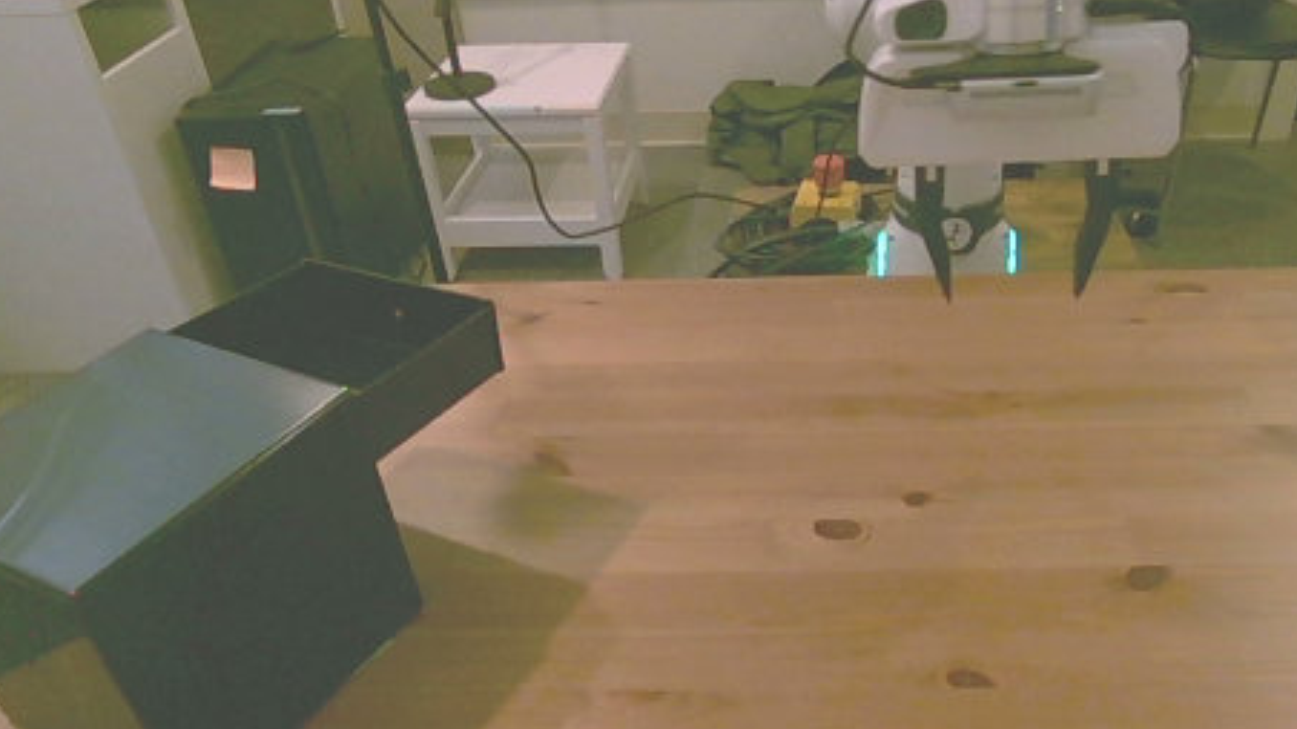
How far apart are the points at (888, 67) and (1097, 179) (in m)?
0.152
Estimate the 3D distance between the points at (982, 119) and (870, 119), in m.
0.069
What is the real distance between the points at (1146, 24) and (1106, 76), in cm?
3.8
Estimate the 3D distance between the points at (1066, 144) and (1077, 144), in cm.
0.7
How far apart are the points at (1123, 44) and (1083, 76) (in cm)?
2.9
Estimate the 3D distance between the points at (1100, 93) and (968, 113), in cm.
8.0
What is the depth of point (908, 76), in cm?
68.3
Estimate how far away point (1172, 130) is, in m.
0.680
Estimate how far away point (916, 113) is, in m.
0.694
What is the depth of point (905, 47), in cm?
66.2
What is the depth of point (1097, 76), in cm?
67.3
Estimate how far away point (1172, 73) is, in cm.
66.5
